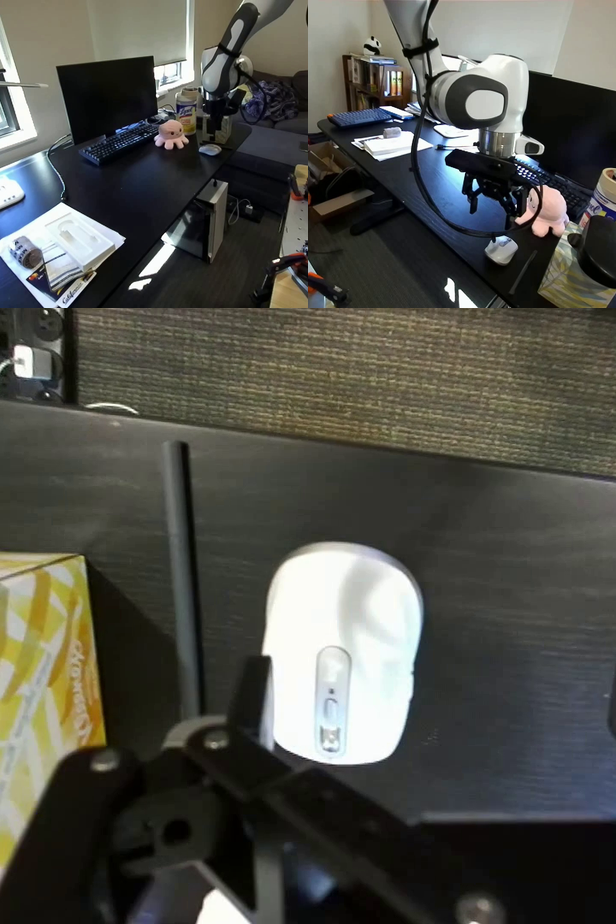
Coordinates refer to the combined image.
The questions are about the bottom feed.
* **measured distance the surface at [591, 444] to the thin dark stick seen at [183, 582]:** 81.7 cm.
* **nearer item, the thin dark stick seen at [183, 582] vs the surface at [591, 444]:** The thin dark stick seen at [183, 582].
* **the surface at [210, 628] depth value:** 27.3 cm.
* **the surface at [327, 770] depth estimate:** 28.5 cm.
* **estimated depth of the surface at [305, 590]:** 23.1 cm.
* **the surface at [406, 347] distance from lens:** 89.2 cm.
